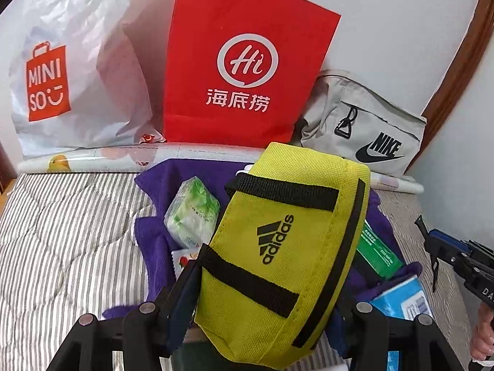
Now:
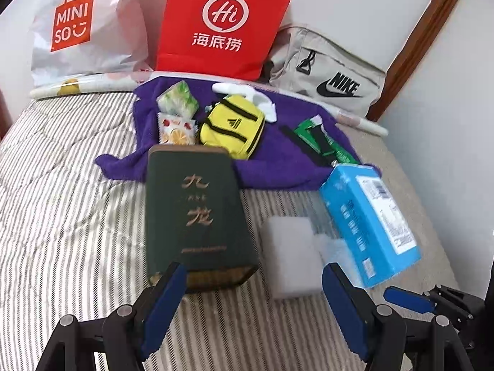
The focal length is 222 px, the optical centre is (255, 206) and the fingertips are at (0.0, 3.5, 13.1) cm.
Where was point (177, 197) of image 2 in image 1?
out of view
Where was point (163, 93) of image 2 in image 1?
[172, 206]
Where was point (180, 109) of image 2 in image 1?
[198, 230]
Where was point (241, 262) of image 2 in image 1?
out of view
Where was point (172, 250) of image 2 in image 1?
out of view
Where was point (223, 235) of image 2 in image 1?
out of view
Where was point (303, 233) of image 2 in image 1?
out of view
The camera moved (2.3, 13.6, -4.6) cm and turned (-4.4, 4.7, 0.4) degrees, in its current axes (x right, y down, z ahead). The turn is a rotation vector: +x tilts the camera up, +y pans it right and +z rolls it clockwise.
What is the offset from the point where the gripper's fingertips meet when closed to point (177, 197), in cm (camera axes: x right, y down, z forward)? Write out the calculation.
Match in image 1: out of view, so can't triangulate
Depth by eye: about 15.7 cm
Right of the camera: about -5.8 cm
Down from the camera: about -0.7 cm
From the fingertips = (right, down, depth) - fingertips = (-5.8, -0.7, 15.7) - (0.0, 3.5, 13.1) = (-5.8, -4.2, 2.6) cm
Between the fingers? no
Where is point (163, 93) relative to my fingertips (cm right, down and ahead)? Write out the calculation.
Match in image 1: (172, 206)
Lens distortion: too large to triangulate
Depth by eye: about 23.6 cm
Right of the camera: about -11.6 cm
Down from the camera: about -14.2 cm
From the fingertips = (right, down, depth) - fingertips = (-11.6, -14.2, 23.6) - (0.0, 3.5, 13.1) = (-11.6, -17.7, 10.5) cm
Between the fingers? no
